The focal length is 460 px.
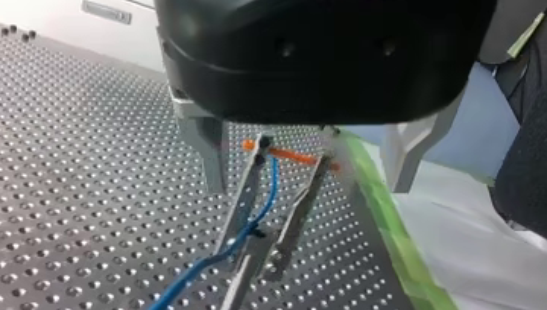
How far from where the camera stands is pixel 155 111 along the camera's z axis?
2.051 feet

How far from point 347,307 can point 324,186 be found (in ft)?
0.756

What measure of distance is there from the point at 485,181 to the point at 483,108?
0.301m

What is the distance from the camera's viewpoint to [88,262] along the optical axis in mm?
325

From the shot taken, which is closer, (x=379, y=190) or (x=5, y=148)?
(x=5, y=148)

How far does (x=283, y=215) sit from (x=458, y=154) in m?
0.648

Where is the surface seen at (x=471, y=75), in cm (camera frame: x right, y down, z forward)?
(53.5, -21.5, 125.4)

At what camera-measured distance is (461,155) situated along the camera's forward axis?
99.4cm

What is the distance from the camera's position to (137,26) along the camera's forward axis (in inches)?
46.25

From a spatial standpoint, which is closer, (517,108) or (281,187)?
(281,187)

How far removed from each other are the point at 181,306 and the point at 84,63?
1.699 ft

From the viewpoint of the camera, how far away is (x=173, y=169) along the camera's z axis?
0.494m

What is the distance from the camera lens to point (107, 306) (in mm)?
295

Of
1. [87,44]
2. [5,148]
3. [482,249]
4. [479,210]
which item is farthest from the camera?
[87,44]

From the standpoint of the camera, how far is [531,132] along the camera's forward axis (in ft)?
2.572

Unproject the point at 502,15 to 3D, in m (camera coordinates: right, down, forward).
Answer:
(0.597, -0.363, 1.215)

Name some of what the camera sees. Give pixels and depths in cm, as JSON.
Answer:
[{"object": "forked clip", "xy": [249, 192], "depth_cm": 18.4}]

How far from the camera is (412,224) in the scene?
1.903 ft
